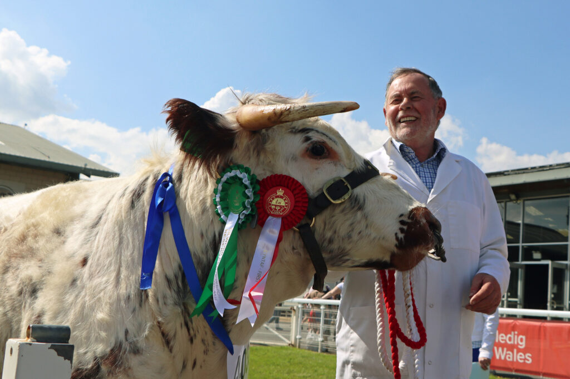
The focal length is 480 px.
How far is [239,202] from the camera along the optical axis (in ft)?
7.22

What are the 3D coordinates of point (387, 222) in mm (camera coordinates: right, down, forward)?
(508, 162, 2354)

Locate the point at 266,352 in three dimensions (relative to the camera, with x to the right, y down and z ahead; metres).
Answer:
(-0.47, 4.22, 12.38)

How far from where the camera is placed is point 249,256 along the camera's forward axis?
7.45ft

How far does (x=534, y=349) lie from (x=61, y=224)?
400 inches

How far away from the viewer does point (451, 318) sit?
3088 millimetres

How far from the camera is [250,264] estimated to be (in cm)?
225

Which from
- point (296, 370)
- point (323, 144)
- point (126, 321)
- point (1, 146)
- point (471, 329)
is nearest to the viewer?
point (126, 321)

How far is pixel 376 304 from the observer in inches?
114

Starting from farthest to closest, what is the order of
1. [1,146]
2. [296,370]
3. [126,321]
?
[1,146], [296,370], [126,321]

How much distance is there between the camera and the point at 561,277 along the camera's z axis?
54.0 feet

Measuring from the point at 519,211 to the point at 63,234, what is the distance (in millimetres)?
19249

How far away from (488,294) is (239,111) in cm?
187

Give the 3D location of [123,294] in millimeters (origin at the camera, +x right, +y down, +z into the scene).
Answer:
(-693, 451, 2041)

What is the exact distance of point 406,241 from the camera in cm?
233

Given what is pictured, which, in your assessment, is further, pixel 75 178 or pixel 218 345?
pixel 75 178

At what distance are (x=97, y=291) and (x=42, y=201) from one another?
76cm

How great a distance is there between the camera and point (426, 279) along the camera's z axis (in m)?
3.12

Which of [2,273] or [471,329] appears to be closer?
[2,273]

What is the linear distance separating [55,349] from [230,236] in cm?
94

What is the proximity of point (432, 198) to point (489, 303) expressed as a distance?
769mm

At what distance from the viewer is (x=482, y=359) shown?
5.95 m
